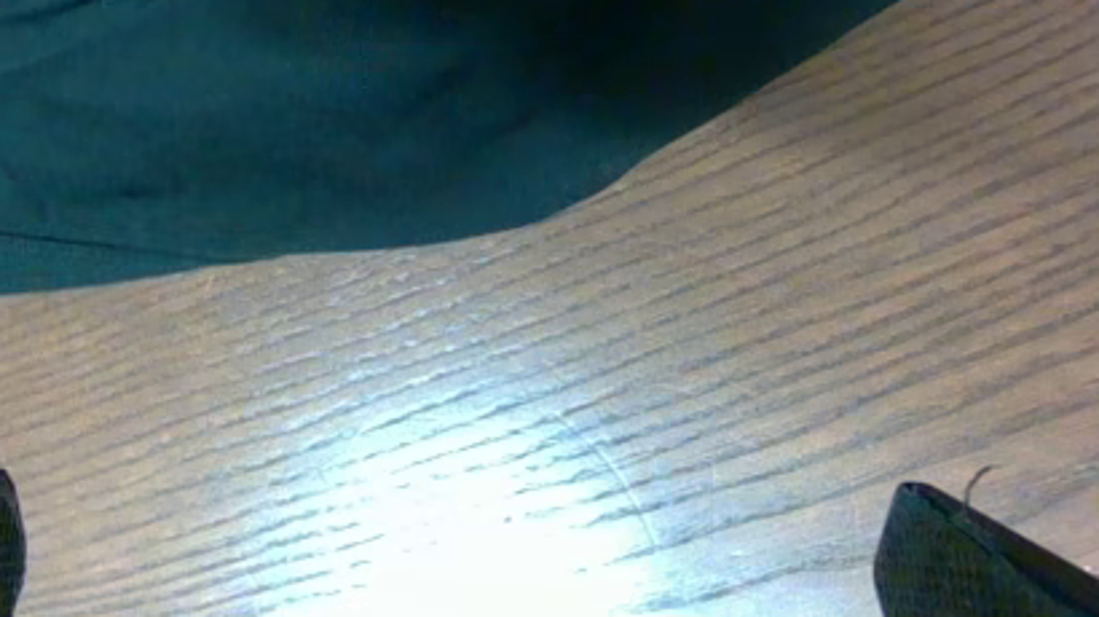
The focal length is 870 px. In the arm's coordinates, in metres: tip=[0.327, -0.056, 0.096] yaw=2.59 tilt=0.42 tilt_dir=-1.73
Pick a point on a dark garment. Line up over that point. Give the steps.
Dark garment: at (92, 17)
Where the gripper would land: (530, 361)
Error right in the picture ≈ -0.109 m
Error up in the picture ≈ 0.081 m
Picture right, in the arm's axes = (cos(yaw), sin(yaw)) = (cos(2.59), sin(2.59)) = (-0.852, 0.524)
Picture up, in the arm's axes = (-sin(yaw), cos(yaw)) = (-0.524, -0.852)
Move = error right * picture right + error up * picture up = -0.109 * (-0.852, 0.524) + 0.081 * (-0.524, -0.852) = (0.050, -0.126) m
Target = tip + move = (0.327, -0.056) + (0.050, -0.126) = (0.377, -0.182) m
Distance to move = sqrt(0.050^2 + (-0.126)^2) = 0.136 m
Lined up before the move (within 0.02 m)? 0.136 >= 0.02, so no
